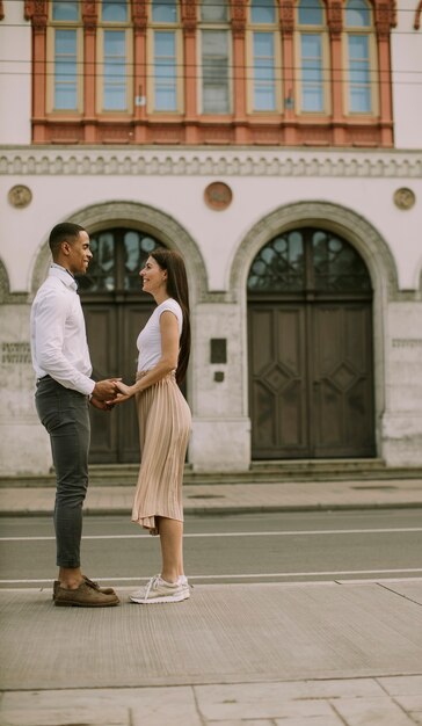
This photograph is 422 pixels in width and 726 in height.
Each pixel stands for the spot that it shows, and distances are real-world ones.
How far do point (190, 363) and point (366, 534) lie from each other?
9.10 metres

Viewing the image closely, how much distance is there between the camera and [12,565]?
934 centimetres

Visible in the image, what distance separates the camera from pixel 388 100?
832 inches

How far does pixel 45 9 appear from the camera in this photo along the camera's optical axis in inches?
811

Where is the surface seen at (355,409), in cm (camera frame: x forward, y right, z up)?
(2127, 295, -96)

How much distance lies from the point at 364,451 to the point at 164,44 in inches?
360

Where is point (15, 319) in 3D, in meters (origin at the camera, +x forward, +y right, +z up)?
(19.97, -3.75, 0.83)

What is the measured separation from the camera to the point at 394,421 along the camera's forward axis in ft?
67.7

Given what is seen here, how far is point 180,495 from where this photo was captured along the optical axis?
6324 mm

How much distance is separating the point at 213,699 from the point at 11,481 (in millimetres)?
15617

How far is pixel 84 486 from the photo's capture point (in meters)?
6.08

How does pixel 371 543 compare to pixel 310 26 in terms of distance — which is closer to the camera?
pixel 371 543

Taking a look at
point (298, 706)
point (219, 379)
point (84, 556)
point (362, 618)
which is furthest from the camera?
point (219, 379)

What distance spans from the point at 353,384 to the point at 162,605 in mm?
15617

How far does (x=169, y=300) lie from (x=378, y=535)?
609 cm

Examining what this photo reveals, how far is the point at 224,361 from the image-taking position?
20.3m

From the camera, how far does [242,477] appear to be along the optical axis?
19.7 m

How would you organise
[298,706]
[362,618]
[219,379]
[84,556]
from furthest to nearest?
[219,379], [84,556], [362,618], [298,706]

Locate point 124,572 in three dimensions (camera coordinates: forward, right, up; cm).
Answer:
(890, -74, -179)

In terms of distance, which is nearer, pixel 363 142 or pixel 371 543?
pixel 371 543

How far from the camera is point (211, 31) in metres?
20.9

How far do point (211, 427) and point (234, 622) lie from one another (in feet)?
48.1

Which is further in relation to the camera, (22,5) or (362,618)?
(22,5)
